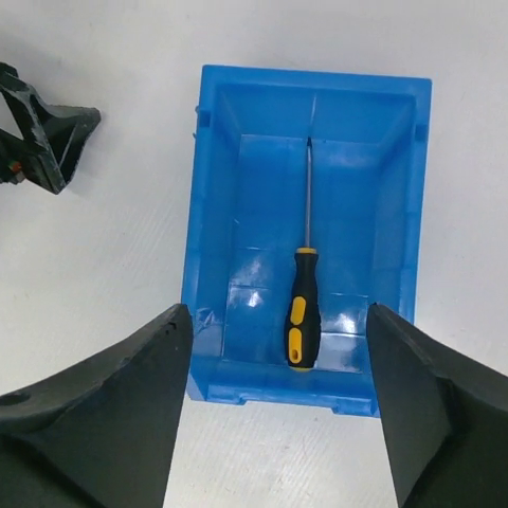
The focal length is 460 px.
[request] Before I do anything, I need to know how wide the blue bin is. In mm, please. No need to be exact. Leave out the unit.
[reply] 147
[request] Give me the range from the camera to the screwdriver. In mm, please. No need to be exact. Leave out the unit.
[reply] 374
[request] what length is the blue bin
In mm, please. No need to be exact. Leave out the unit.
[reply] 237
